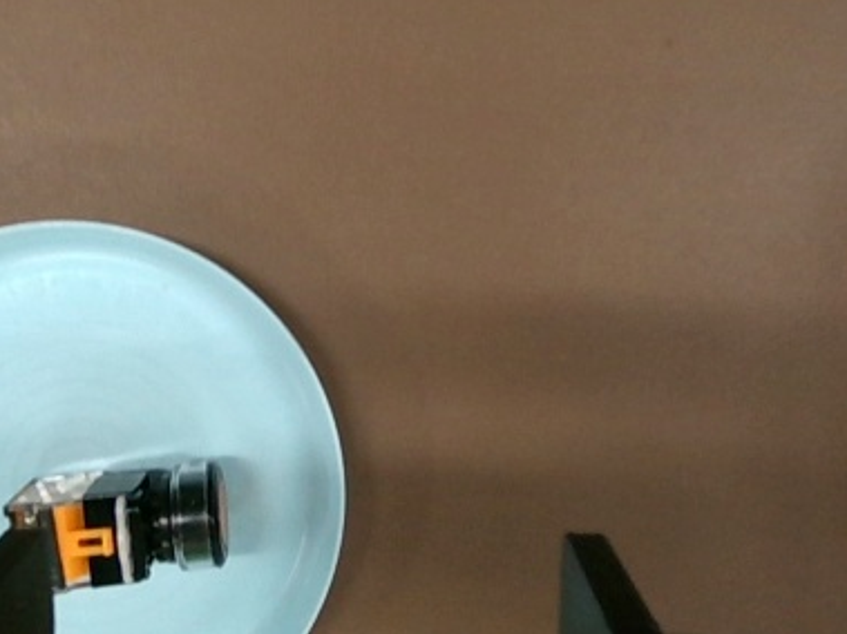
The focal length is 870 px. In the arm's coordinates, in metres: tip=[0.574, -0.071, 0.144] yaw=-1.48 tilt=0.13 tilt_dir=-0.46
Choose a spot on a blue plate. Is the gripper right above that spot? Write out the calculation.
Blue plate: pixel (48, 344)
Going straight down, the gripper lands at: (305, 443)
Error right in the image: about -0.088 m
Error up in the image: about 0.035 m
Image right, in the arm's axes = (cos(yaw), sin(yaw)) = (cos(-1.48), sin(-1.48)) = (0.091, -0.996)
Image up, in the arm's axes = (-sin(yaw), cos(yaw)) = (0.996, 0.091)
Move = error right * image right + error up * image up = -0.088 * (0.091, -0.996) + 0.035 * (0.996, 0.091) = (0.027, 0.091) m
Goal = tip + move = (0.574, -0.071) + (0.027, 0.091) = (0.601, 0.020) m
Length of the move = sqrt(0.027^2 + 0.091^2) = 0.095 m
Lined up (within 0.02 m)? 0.095 >= 0.02, so no
